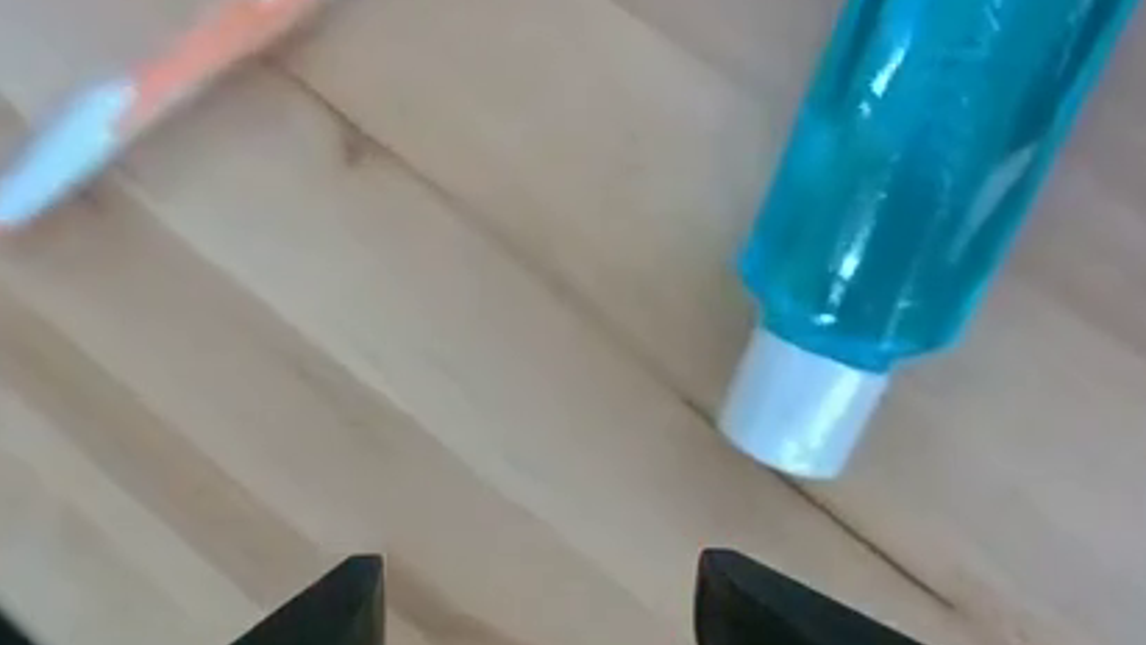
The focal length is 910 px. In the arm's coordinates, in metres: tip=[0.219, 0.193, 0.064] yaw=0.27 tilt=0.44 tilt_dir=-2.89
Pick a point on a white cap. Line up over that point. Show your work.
White cap: pixel (802, 407)
Where the gripper would land: (689, 422)
Offset right in the picture ≈ 0.021 m
Offset up in the picture ≈ 0.012 m
Picture right, in the arm's axes = (cos(yaw), sin(yaw)) = (cos(0.27), sin(0.27)) = (0.964, 0.267)
Picture up, in the arm's axes = (-sin(yaw), cos(yaw)) = (-0.267, 0.964)
Move = offset right × picture right + offset up × picture up = 0.021 × (0.964, 0.267) + 0.012 × (-0.267, 0.964) = (0.017, 0.017) m
Target = tip + move = (0.219, 0.193) + (0.017, 0.017) = (0.236, 0.210) m
Length of the move = √(0.017² + 0.017²) = 0.024 m
Already lined up (within 0.02 m)? 0.024 ≥ 0.02, so no
